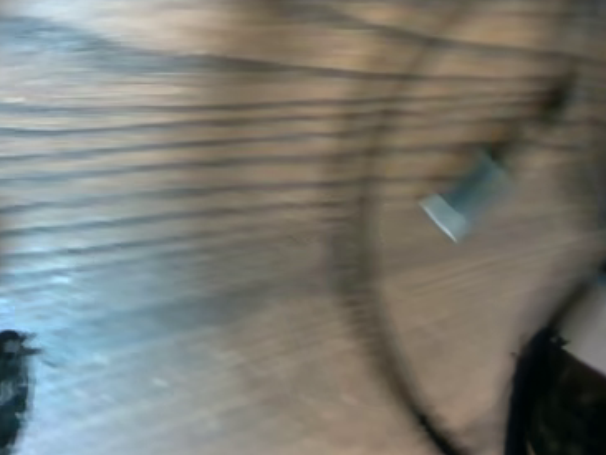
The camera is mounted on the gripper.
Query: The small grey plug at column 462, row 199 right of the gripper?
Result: yes
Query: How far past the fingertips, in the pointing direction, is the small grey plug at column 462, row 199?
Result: approximately 3.4 in
